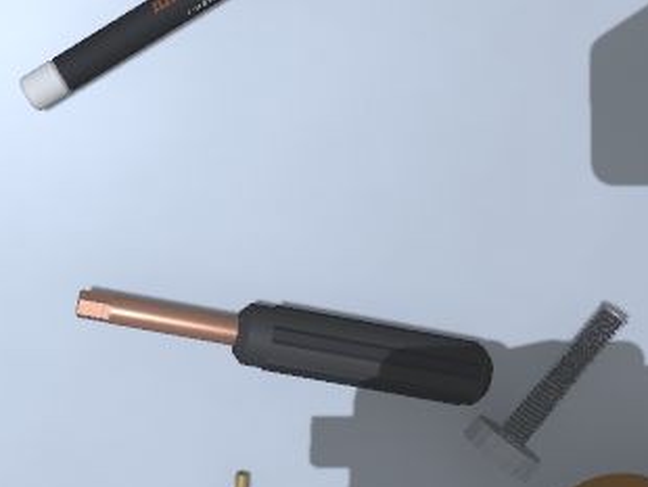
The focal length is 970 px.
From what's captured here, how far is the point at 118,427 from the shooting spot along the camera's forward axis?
304 millimetres

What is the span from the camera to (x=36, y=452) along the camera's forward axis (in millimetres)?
302

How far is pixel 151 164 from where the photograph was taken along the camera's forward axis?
0.952 ft

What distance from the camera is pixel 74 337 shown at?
0.973 ft

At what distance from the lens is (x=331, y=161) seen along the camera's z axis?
0.297 m

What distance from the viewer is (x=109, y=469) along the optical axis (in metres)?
0.306

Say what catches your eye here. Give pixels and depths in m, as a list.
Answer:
- screwdriver (318, 345): 0.286 m
- bolt (540, 402): 0.303 m

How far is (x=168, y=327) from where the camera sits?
0.935 feet
